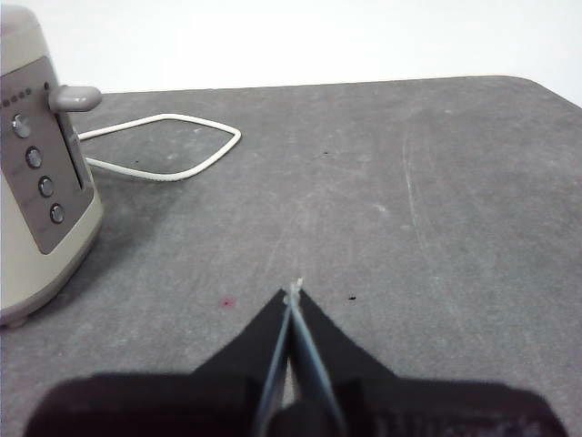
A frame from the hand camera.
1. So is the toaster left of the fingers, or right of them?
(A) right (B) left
B
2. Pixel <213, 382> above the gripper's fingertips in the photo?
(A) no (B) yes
A
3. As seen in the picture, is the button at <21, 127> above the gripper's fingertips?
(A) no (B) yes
B
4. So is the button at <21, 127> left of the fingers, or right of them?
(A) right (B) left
B
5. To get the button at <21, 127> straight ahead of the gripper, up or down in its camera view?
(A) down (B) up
B
